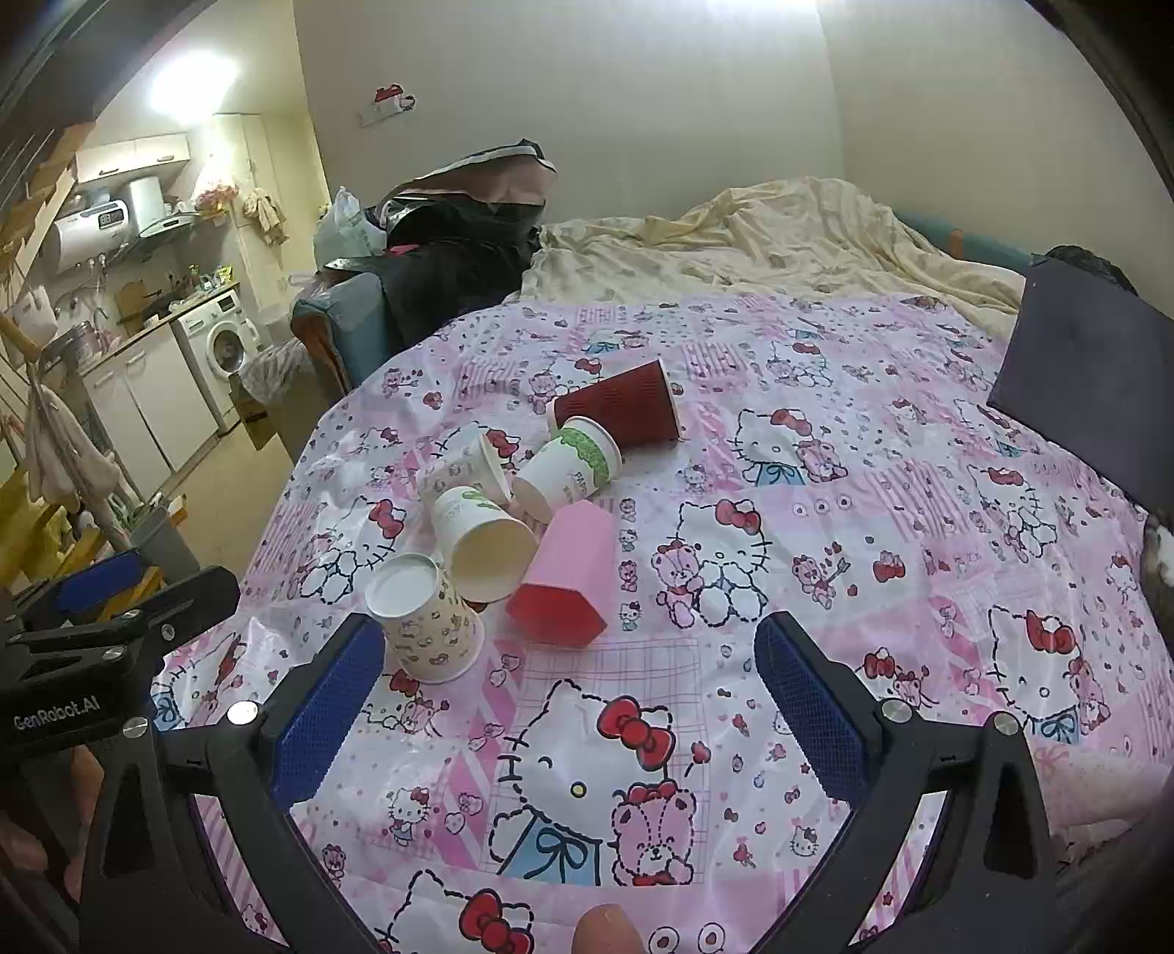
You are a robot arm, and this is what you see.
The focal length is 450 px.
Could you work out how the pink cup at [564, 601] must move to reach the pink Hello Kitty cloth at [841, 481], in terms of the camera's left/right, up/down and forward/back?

Right 10.3 inches, up 3.0 inches, forward 3.8 inches.

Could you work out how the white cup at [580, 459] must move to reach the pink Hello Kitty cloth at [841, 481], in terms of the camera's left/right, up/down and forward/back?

Right 9.7 inches, down 0.7 inches, back 0.6 inches.

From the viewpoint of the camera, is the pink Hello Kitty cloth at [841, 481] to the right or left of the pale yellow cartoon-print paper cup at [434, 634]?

Right.

